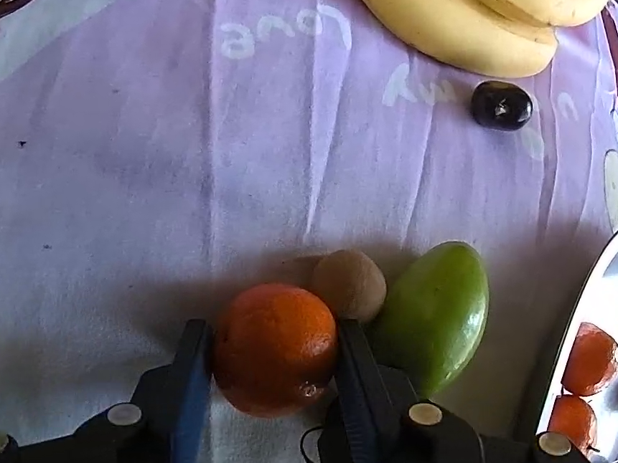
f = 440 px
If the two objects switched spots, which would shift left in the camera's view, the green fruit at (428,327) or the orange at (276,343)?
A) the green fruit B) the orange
A
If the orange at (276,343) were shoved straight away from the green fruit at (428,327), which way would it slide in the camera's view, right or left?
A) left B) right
A
